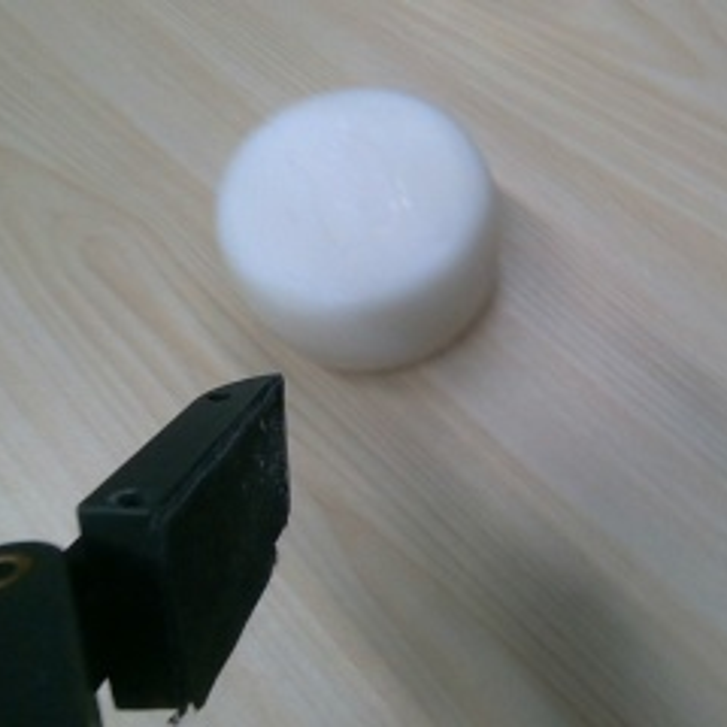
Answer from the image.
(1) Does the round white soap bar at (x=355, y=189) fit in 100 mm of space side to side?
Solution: Yes.
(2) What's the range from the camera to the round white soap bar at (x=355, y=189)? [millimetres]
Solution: 144 mm.
